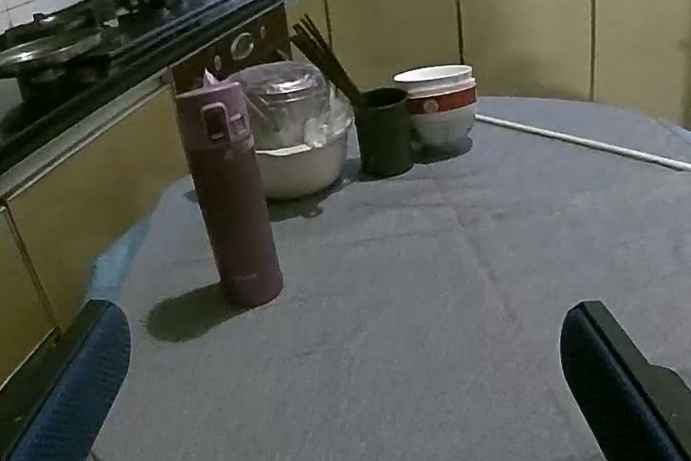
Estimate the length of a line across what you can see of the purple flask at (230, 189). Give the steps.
Actual size: about 6.2 cm
Endpoints: (197, 197), (262, 183)
Size in the image = sqrt((262 - 197)^2 + (197 - 183)^2) = 66 px
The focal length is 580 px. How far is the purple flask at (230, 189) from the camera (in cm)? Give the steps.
Distance = focal length * actual size / size in the image = 580 * 6.2 / 66 = 54.5 cm
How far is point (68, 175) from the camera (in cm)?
73.8
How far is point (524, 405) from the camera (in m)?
0.408
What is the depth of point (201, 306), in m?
0.573
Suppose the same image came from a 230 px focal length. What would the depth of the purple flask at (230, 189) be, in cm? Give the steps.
Distance = focal length * actual size / size in the image = 230 * 6.2 / 66 = 21.6 cm
